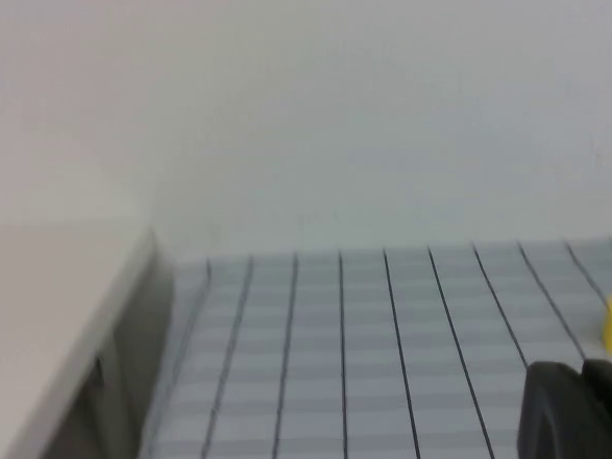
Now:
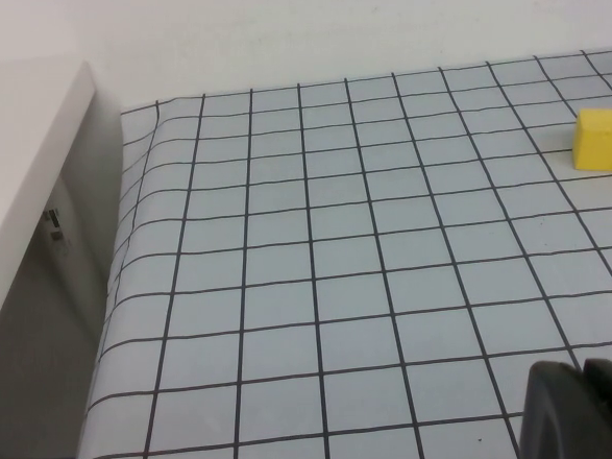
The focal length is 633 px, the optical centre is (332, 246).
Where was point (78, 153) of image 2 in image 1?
[130, 305]
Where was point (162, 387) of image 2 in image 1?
out of view
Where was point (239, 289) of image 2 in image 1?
[272, 456]
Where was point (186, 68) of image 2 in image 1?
[239, 234]
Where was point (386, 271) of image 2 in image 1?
[418, 448]
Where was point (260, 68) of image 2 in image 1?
[306, 237]
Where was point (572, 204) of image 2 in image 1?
hidden
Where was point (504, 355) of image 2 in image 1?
out of view
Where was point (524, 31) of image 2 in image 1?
[555, 219]
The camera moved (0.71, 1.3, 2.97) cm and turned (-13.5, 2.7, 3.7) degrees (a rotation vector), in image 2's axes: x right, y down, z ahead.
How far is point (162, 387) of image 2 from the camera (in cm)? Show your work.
Same point in image 1: out of view, so can't triangulate
Depth by eye: about 39.3 cm
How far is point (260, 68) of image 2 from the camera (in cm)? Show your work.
Same point in image 1: (306, 237)
Lens distortion: small
Corrected for the turn = (306, 237) rotated by (13.5, -2.7, -3.7) degrees = (269, 87)
Shift in y = 87 - 68 = 19 px
Pixels from centre = 87 - 246 = -159 px
Depth = (focal length * move down - pixels from centre * move ahead) / shift = (633 * 1.3 - (-159) * 2.97) / 19 = (822.9 - (-472.23)) / 19 = 1295.13 / 19 = 68.2 cm
